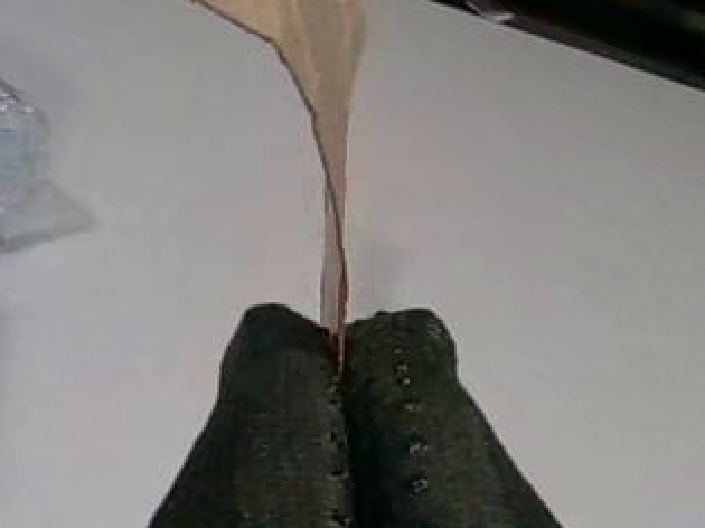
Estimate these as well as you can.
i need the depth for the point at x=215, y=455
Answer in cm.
roughly 6.9 cm
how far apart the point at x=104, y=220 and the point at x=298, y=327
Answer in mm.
roughly 233 mm
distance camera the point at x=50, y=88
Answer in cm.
roughly 36.6 cm
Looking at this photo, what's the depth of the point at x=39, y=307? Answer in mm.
roughly 257 mm
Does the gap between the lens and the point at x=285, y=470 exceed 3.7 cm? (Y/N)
Y
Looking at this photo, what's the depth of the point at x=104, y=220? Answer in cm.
roughly 30.5 cm
